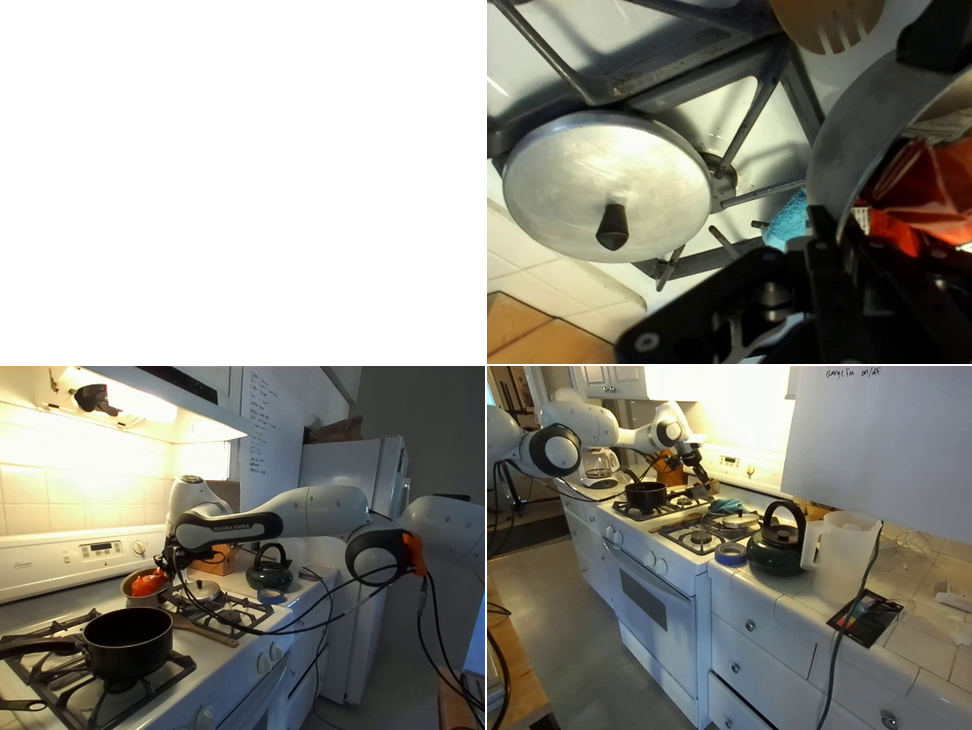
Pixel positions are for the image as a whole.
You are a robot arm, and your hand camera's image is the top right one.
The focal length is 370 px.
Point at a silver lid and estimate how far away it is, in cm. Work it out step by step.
Position in the image: (588, 187)
Edges: (503, 181), (711, 192)
Span in pixels = sqrt((711 - 503)^2 + (192 - 181)^2) = 208 px
Actual span ≈ 14.6 cm
Distance from the camera = focal length * actual span / span in pixels = 370 * 14.6 / 208 = 26.0 cm
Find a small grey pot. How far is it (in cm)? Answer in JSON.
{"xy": [862, 131], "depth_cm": 14.0}
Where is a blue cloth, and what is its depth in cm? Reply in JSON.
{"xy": [791, 219], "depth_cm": 30.8}
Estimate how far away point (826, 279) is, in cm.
10.0
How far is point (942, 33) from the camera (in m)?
0.123
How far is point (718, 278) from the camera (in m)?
0.109
